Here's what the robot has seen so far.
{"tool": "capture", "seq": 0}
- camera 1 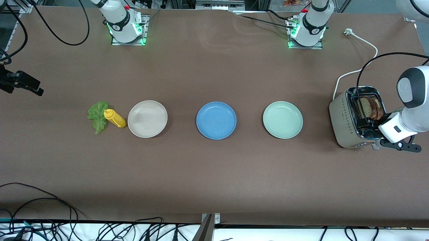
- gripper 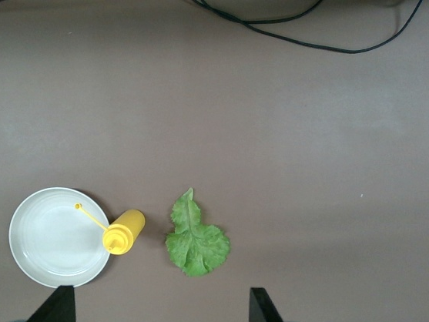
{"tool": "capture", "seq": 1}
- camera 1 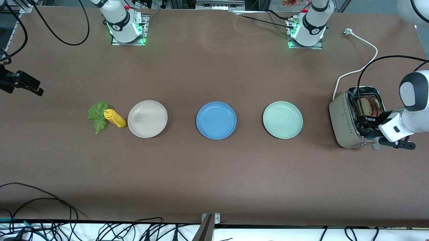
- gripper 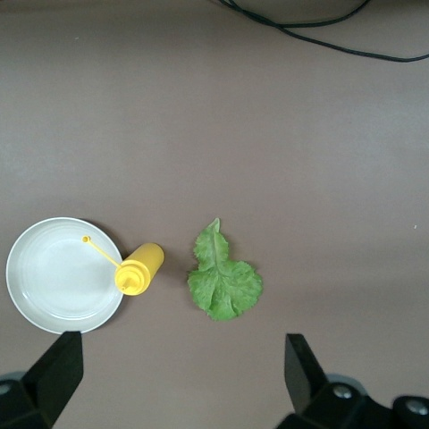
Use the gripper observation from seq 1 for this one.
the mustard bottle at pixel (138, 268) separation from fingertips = 290 millimetres
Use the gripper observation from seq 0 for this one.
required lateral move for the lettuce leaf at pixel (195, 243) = right
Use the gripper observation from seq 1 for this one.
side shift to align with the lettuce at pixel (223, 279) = 39 millimetres to the right
